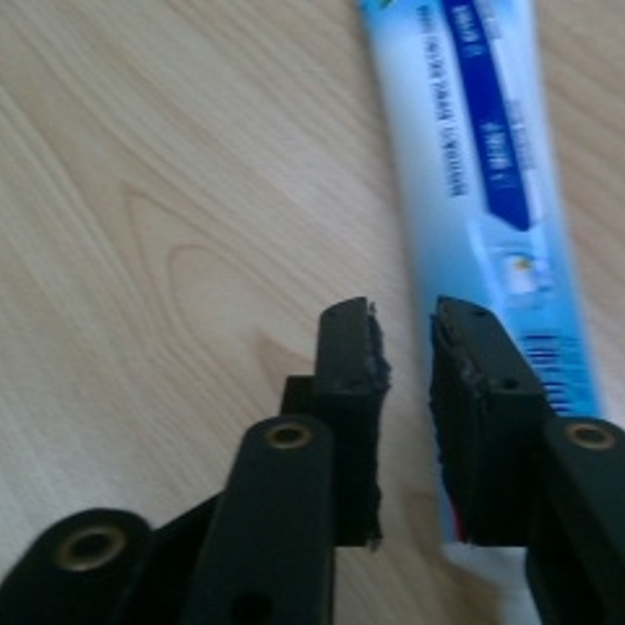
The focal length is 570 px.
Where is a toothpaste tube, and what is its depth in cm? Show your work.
Position in the image: (459, 76)
Opposite edges: (407, 220), (559, 195)
Size in pixels = sqrt((559 - 407)**2 + (220 - 195)**2) = 154 px
Physical size ~ 3.9 cm
Distance from the camera = focal length * physical size / size in pixels = 570 * 3.9 / 154 = 14.4 cm
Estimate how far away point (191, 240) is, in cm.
17.5
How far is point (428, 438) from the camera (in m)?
0.15
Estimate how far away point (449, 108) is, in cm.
15.1
